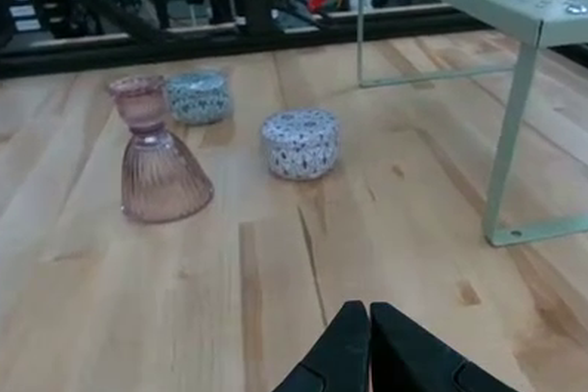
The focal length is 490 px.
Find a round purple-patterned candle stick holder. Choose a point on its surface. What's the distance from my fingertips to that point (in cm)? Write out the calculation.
Where the fingertips would meet: pixel (378, 328), depth: about 10.9 cm
Round purple-patterned candle stick holder: pixel (298, 130), depth: about 36.3 cm
Ahead = object depth - fingertip depth = 36.3 - 10.9 = 25.4 cm
Right of the fingertips: about -3.6 cm
Down from the fingertips: about -10.5 cm
Straight-line distance = sqrt(ahead^2 + right^2 + down^2) = sqrt(25.4^2 + (-3.6)^2 + (-10.5)^2) = 27.7 cm
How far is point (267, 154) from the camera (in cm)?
37.9
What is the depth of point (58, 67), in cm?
63.9
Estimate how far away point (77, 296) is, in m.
0.288
